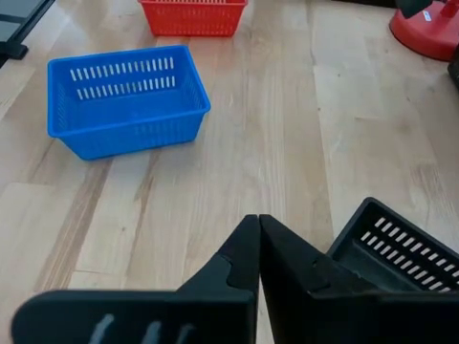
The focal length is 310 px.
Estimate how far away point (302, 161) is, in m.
0.35
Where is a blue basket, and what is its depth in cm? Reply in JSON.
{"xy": [128, 105], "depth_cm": 37.3}
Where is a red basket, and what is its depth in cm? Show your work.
Position in the image: (178, 17)
Edges: (146, 18), (239, 18)
Apparent size = 239 - 146 = 93 px
Physical size: about 13.1 cm
Depth = focal length * physical size / apparent size = 310 * 13.1 / 93 = 43.7 cm
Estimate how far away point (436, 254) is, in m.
0.25
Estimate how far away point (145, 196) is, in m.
0.31
